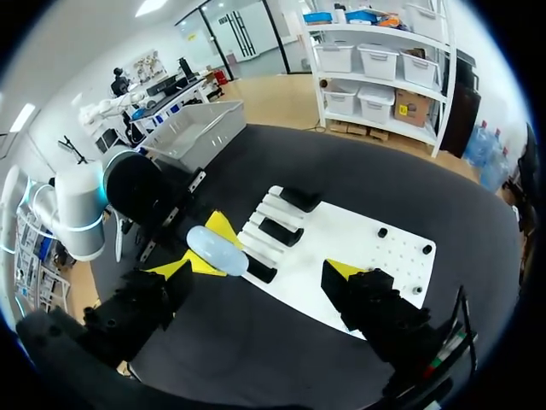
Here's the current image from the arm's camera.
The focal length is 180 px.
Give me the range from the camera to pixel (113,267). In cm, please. 32.5
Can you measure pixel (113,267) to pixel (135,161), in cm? 38.4
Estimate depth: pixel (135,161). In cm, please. 14.4
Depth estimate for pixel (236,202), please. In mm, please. 333
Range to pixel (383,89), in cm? 109.1
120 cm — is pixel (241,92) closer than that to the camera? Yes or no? No
